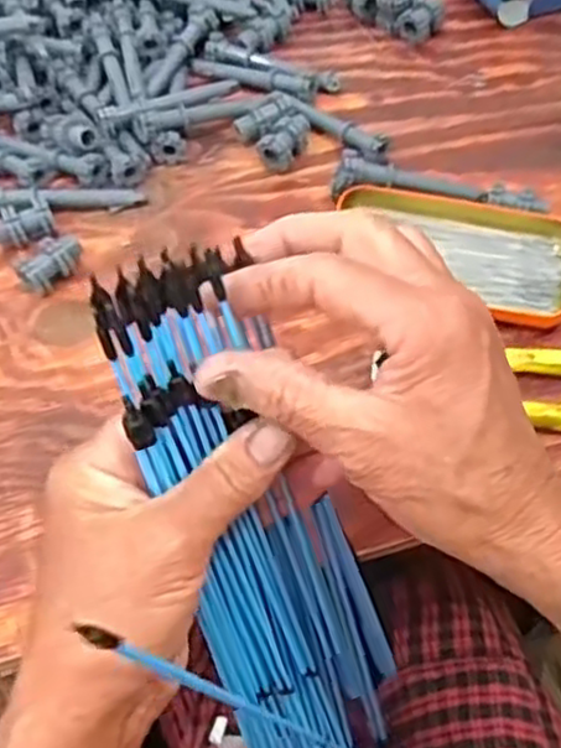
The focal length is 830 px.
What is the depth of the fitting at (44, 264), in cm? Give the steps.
Opposite edges: (25, 286), (77, 240)
True span ≈ 4.0 cm
Span in the image = √((77 − 25)² + (286 − 240)²) = 69 px
Distance from the camera = focal length × true span / span in the image = 830 × 4.0 / 69 = 48.1 cm
